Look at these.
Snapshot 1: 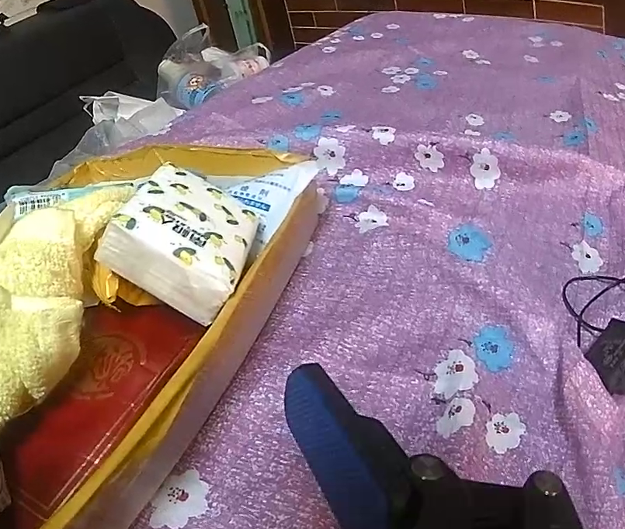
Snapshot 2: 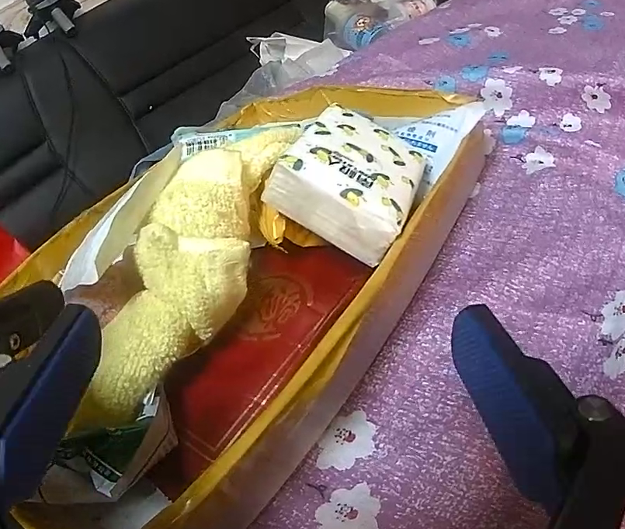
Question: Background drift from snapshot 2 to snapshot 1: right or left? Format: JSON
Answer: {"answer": "left"}

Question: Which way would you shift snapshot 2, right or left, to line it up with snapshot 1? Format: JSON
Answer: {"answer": "left"}

